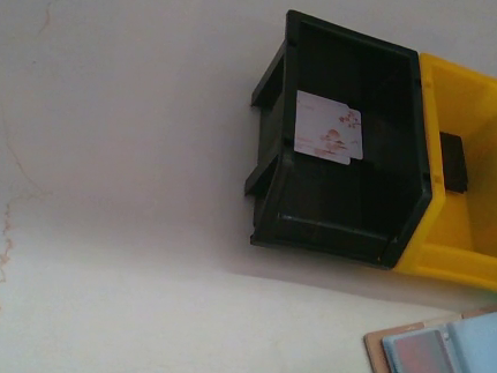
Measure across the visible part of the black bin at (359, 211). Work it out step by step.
True span ≈ 18.1 cm
Edge pixels: (323, 251), (361, 34)
Apparent span = sqrt((361 - 323)^2 + (251 - 34)^2) = 220 px
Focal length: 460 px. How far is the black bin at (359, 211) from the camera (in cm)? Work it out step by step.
Distance from the camera = focal length * true span / apparent span = 460 * 18.1 / 220 = 37.8 cm
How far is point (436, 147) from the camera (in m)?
0.344
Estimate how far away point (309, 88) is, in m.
0.414
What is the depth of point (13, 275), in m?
0.306
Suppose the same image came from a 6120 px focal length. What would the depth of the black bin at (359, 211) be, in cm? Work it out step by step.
Distance from the camera = focal length * true span / apparent span = 6120 * 18.1 / 220 = 503.5 cm
